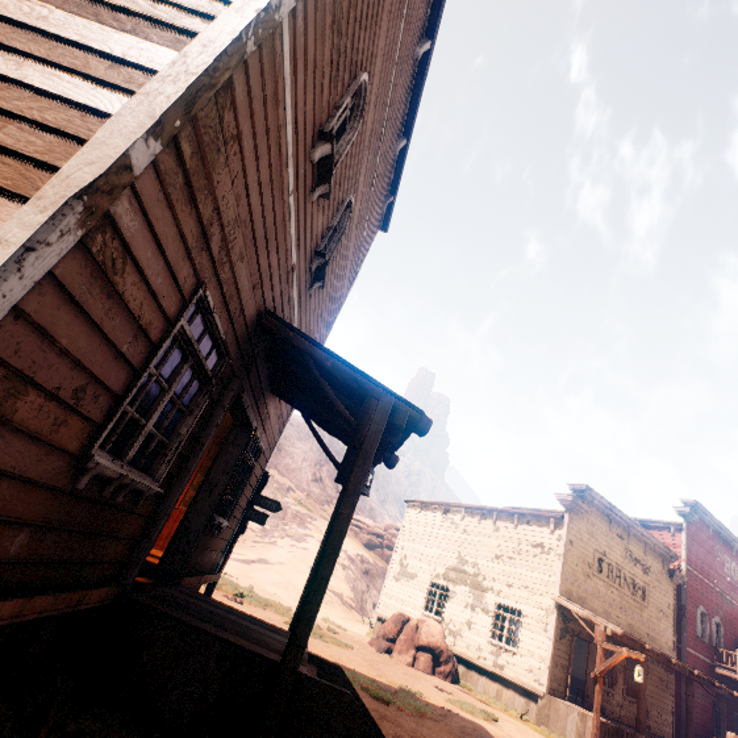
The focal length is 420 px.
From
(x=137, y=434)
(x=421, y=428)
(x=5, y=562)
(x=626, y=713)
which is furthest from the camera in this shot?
(x=626, y=713)

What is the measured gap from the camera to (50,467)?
2435mm

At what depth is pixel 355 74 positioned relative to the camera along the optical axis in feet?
16.5

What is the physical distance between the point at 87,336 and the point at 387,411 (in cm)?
304

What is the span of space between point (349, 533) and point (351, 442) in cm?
4655

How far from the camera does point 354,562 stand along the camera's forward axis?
122 feet

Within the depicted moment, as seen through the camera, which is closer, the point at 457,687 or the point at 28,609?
the point at 28,609

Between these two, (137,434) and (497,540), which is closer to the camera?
(137,434)

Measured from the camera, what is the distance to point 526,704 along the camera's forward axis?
51.2ft

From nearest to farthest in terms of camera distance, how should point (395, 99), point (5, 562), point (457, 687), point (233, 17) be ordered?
point (5, 562) → point (233, 17) → point (395, 99) → point (457, 687)

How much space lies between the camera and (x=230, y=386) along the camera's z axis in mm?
4890

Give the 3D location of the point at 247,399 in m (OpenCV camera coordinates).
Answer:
(-1.59, 0.39, 5.47)

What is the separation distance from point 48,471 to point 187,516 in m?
3.67

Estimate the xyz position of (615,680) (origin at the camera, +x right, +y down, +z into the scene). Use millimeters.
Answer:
(10061, 12775, 17826)

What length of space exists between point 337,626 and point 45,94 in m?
20.9

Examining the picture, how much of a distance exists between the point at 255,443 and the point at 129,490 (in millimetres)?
4361

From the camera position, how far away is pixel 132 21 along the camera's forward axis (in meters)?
2.48

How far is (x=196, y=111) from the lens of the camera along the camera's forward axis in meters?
2.42

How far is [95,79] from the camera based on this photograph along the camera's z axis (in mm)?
2215

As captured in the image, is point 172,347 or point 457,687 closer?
point 172,347

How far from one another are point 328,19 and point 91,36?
222 cm

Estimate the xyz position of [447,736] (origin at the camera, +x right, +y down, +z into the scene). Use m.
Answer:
(1.54, 7.24, 8.54)

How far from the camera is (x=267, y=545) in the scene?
33.8 meters
